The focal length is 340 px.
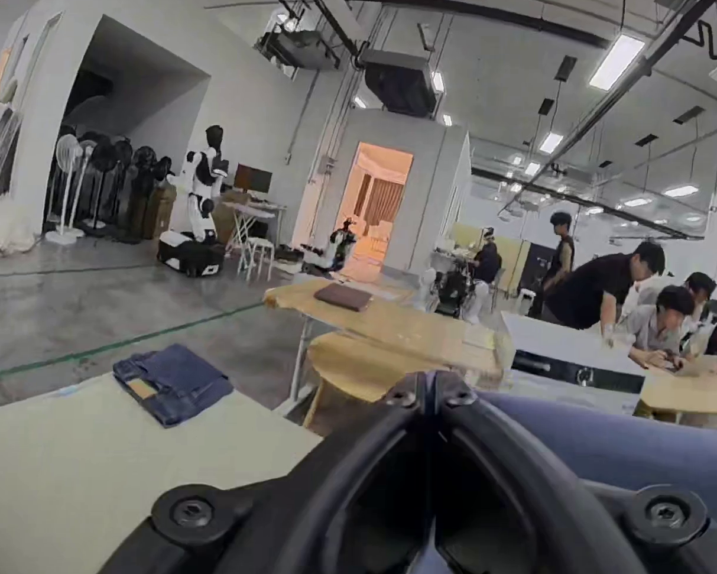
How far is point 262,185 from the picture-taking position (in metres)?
5.264

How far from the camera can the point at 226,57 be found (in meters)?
3.899

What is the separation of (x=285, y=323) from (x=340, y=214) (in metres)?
3.912

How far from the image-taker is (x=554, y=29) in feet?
8.142

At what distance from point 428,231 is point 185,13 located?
17.232ft

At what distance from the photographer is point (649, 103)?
4652 mm

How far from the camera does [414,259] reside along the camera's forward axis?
6129 mm

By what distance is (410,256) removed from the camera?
241.93 inches

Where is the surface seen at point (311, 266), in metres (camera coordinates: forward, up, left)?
(3.718, 0.212, 0.517)

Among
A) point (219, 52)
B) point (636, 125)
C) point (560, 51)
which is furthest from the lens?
point (636, 125)

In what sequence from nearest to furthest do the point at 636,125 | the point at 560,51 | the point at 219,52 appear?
the point at 219,52 → the point at 560,51 → the point at 636,125

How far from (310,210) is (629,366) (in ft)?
19.260

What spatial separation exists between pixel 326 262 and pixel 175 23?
3.591m

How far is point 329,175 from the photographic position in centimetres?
638.4

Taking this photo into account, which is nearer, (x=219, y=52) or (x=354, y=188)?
(x=219, y=52)

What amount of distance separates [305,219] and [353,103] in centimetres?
248.4

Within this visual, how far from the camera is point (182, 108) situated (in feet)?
13.335

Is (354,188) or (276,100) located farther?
(354,188)

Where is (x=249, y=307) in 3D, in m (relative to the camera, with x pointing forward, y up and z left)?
(3.164, -0.213, 1.046)

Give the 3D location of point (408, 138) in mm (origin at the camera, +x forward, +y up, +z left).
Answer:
(5854, 2793, -881)

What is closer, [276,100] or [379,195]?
[276,100]

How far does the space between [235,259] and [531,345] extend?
4.242 m

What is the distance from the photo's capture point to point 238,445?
2.431 ft
